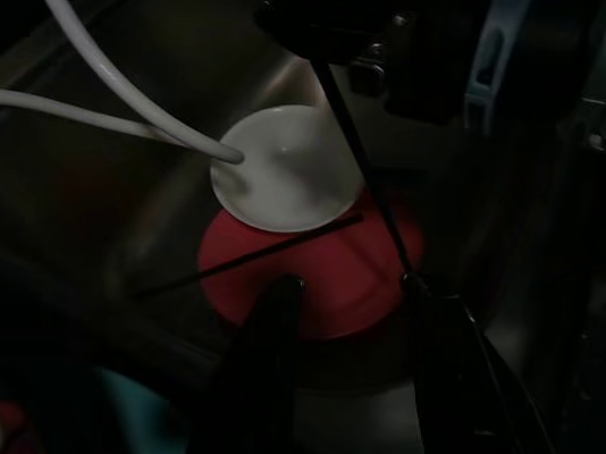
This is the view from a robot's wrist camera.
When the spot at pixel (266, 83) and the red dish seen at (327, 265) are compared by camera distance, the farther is the spot at pixel (266, 83).
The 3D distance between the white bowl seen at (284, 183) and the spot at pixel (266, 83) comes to 6 inches.
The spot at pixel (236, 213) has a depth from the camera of 17 inches.
